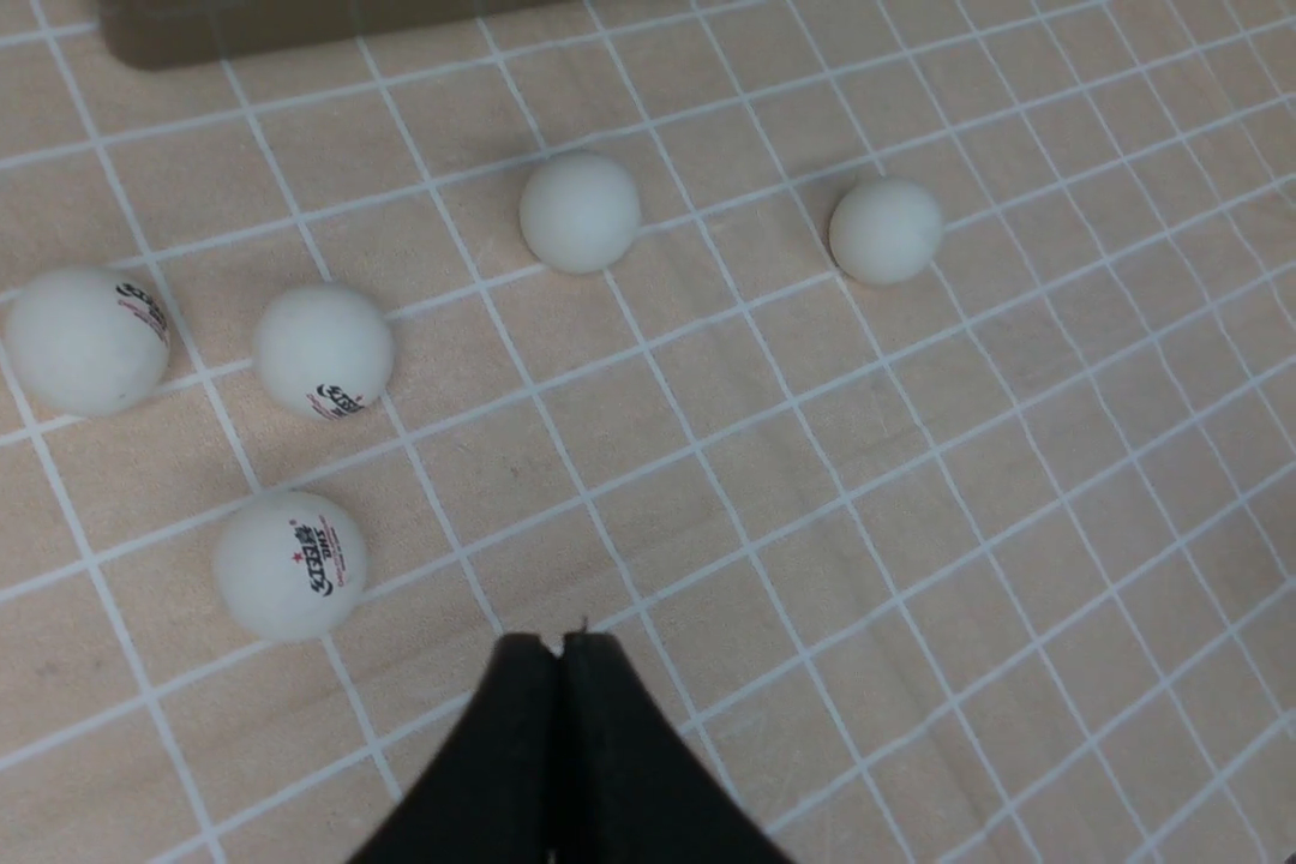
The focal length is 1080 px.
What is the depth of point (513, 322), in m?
0.368
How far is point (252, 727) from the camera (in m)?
0.298
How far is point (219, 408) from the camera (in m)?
0.322
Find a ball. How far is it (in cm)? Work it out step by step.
Location: (88, 331)
Edge pixels: (87, 268), (87, 415)
Span in pixels = 415 - 268 = 147 px
Real span ~ 3.8 cm
Depth = focal length * real span / span in pixels = 1080 * 3.8 / 147 = 27.9 cm
